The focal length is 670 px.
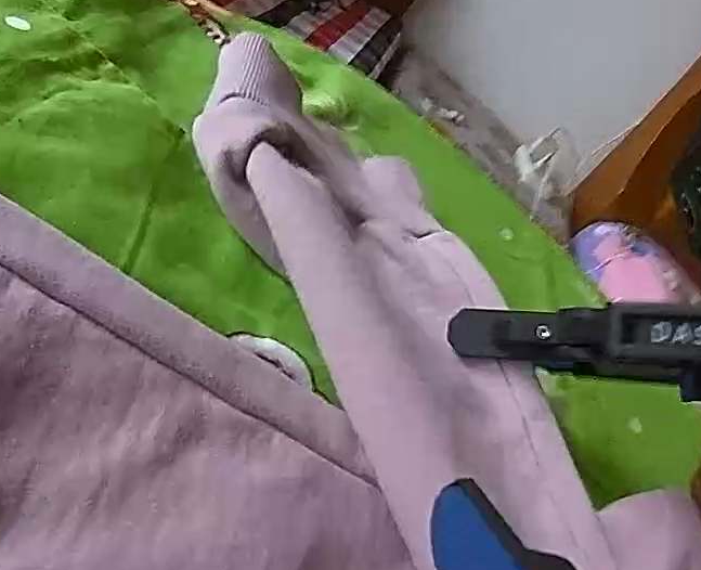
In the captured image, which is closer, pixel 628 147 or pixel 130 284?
pixel 130 284

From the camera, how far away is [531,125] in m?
1.57

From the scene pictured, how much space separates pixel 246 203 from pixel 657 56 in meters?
1.52

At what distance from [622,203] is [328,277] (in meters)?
1.43

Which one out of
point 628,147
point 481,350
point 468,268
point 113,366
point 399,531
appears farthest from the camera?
point 628,147

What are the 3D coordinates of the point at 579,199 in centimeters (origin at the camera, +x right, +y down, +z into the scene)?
(57.5, -20.7, 159.3)

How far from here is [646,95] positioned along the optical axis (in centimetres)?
148.3

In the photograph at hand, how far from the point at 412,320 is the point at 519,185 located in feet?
3.68

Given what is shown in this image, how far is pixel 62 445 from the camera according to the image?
142 mm

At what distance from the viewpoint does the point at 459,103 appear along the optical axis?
143.0 cm

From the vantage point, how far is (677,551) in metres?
0.23

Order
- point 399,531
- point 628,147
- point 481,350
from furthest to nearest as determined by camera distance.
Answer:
point 628,147 > point 481,350 > point 399,531

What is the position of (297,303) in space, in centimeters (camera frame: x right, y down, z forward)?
(-1.9, 0.7, 23.8)

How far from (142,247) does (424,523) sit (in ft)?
0.40

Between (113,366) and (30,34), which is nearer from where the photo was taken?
(113,366)

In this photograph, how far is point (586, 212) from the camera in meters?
1.54

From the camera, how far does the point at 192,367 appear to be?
0.18m

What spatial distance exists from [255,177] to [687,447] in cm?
40.5

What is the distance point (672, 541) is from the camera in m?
0.23

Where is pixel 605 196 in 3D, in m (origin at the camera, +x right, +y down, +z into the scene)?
(0.616, -0.207, 1.514)

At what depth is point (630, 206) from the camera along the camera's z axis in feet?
4.85

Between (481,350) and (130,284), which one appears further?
(481,350)

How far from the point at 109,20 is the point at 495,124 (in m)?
1.36
